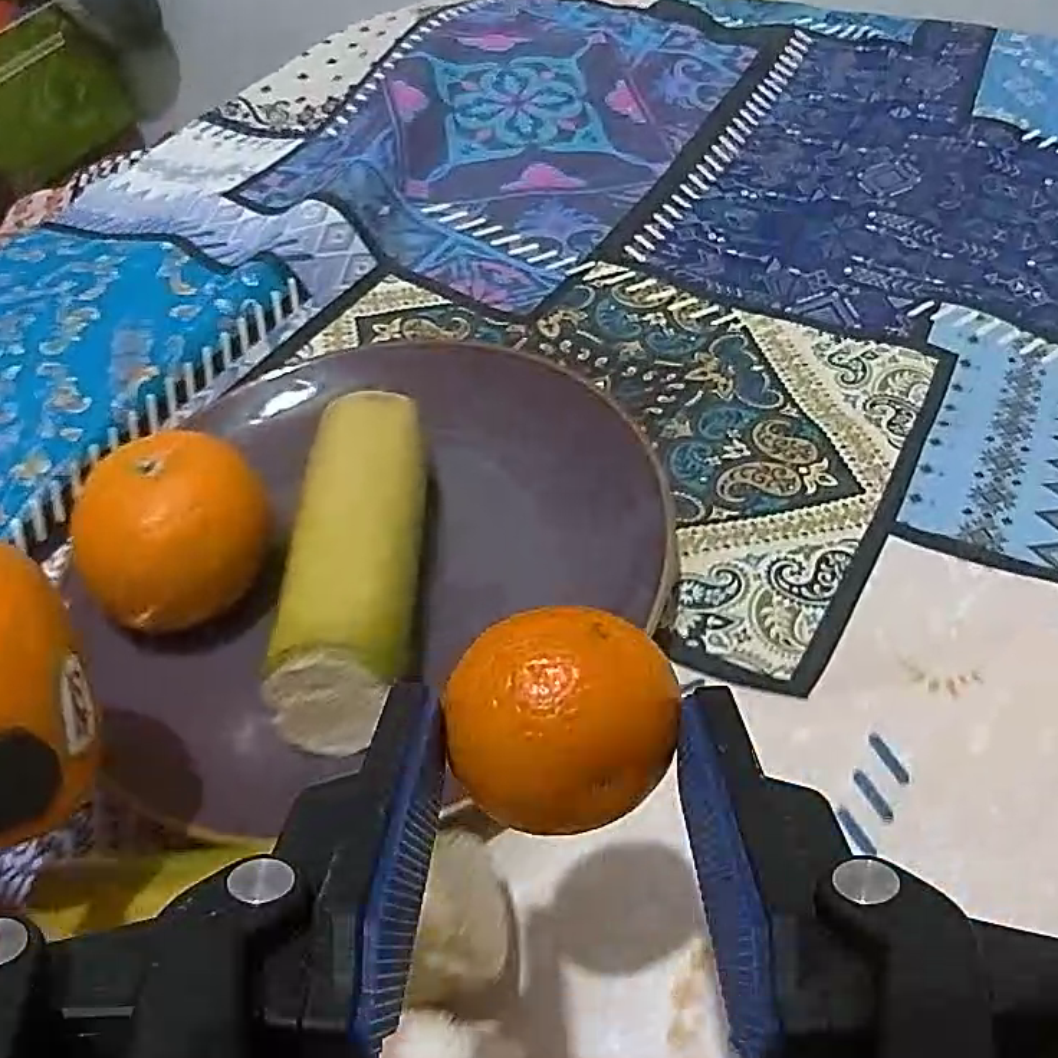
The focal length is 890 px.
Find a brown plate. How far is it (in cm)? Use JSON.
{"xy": [549, 490], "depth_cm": 27.2}
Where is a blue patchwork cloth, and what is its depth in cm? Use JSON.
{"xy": [509, 134], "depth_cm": 43.8}
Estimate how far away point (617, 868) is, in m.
0.194
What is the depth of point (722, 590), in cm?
24.8
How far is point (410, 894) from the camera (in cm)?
9.1
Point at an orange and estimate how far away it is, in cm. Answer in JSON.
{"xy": [558, 705], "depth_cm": 11.5}
